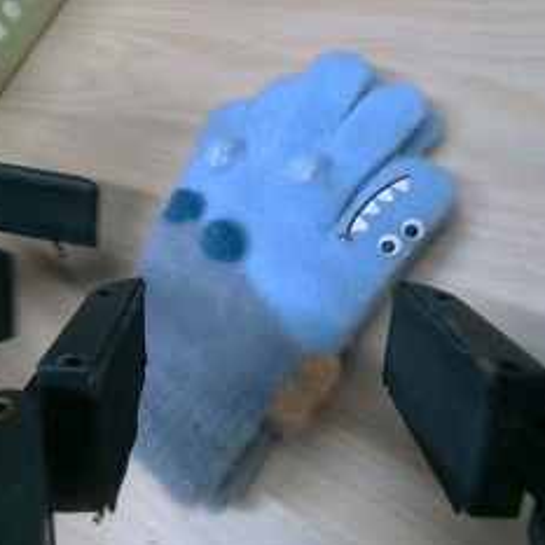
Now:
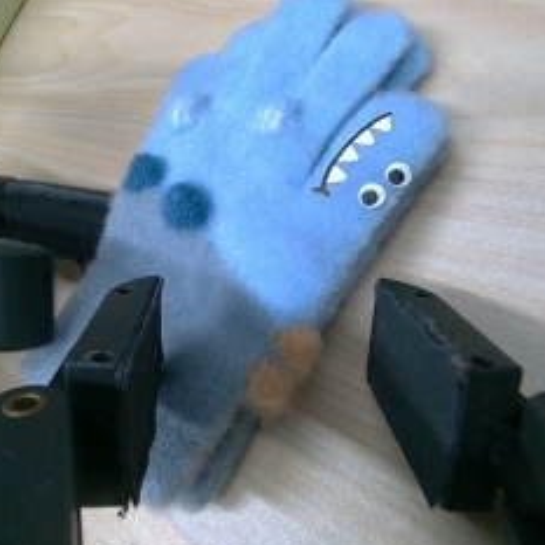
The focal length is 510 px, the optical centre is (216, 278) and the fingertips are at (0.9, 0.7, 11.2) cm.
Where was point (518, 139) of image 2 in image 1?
[513, 206]
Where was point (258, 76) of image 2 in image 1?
[291, 128]
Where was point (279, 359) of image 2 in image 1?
[303, 379]
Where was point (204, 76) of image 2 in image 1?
[238, 121]
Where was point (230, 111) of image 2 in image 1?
[264, 157]
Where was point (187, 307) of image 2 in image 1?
[218, 329]
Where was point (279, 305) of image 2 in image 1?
[305, 333]
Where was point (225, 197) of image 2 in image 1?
[260, 235]
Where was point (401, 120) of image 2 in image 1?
[417, 183]
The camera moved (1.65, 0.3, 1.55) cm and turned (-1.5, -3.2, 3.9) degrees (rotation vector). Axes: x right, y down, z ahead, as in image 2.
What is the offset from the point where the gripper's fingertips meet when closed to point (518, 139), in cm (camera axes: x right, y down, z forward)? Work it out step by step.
Match in image 1: (513, 206)
Lens distortion: small
Corrected for the turn = (513, 206) rotated by (1.5, 3.2, -3.9) degrees = (548, 168)
Shift in x = 548 − 518 = 30 px
Pixels from centre = 548 − 216 = 332 px
Depth = (focal length × move right − pixels from centre × move ahead) / shift = (510 × 1.65 − 332 × 1.55) / 30 = (841.5 − 514.6) / 30 = 326.9 / 30 = 10.9 cm
Right of the camera = (x − centre x) × depth / focal length = (518 − 216) × 10.9 / 510 = 6.5 cm
Down from the camera = (y − centre y) × depth / focal length = (139 − 278) × 10.9 / 510 = -3.0 cm
Offset = (right, down, depth) − fingertips = (6.5, -3.0, 10.9) − (0.9, 0.7, 11.2) = (5.6, -3.7, -0.3) cm
Between the fingers? no
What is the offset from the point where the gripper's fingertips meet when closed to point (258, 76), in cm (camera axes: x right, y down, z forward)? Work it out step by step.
Match in image 1: (291, 128)
Lens distortion: small
Corrected for the turn = (291, 128) rotated by (1.5, 3.2, -3.9) degrees = (310, 106)
Shift in x = 310 − 258 = 52 px
Pixels from centre = 310 − 216 = 94 px
Depth = (focal length × move right − pixels from centre × move ahead) / shift = (510 × 1.65 − 94 × 1.55) / 52 = (841.5 − 145.7) / 52 = 695.8 / 52 = 13.4 cm
Right of the camera = (x − centre x) × depth / focal length = (258 − 216) × 13.4 / 510 = 1.1 cm
Down from the camera = (y − centre y) × depth / focal length = (76 − 278) × 13.4 / 510 = -5.3 cm
Offset = (right, down, depth) − fingertips = (1.1, -5.3, 13.4) − (0.9, 0.7, 11.2) = (0.2, -6.0, 2.2) cm
Between the fingers? no
